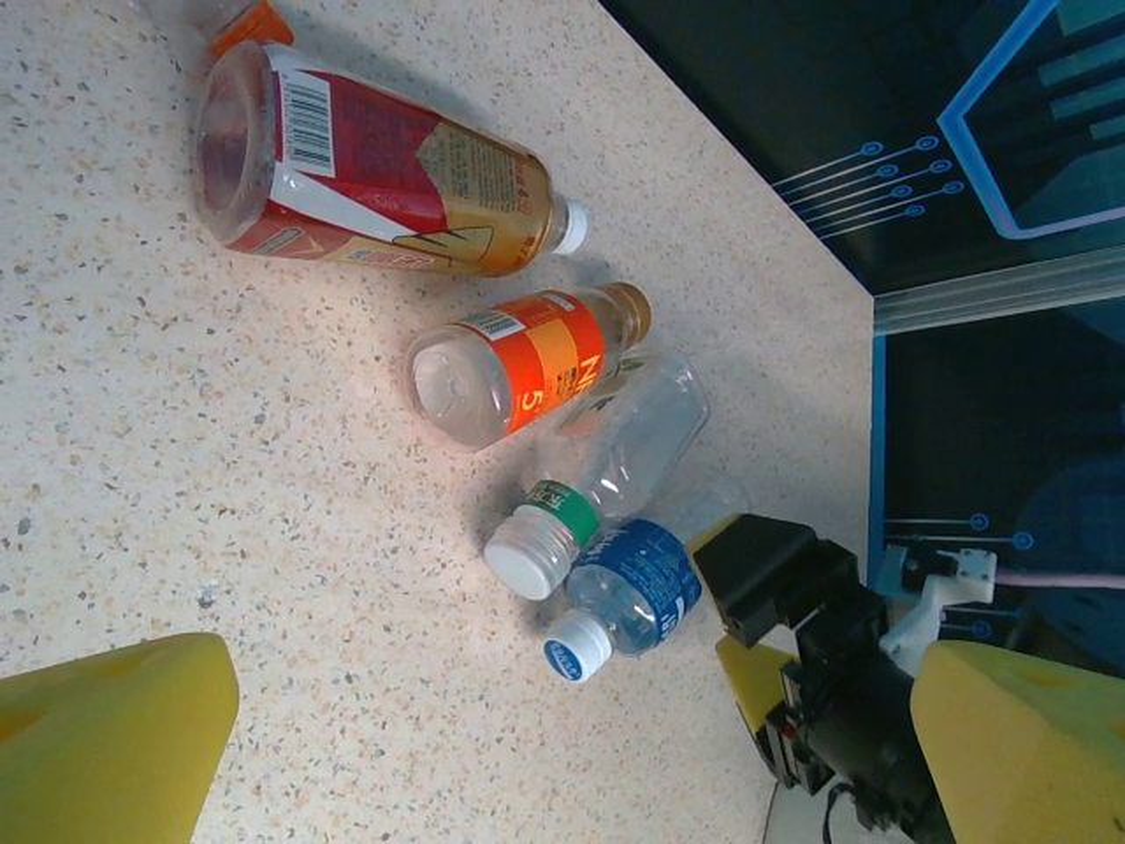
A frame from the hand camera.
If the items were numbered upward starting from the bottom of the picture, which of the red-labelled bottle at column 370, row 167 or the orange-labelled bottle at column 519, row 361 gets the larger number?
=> the red-labelled bottle
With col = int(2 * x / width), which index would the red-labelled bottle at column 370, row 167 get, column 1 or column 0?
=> column 0
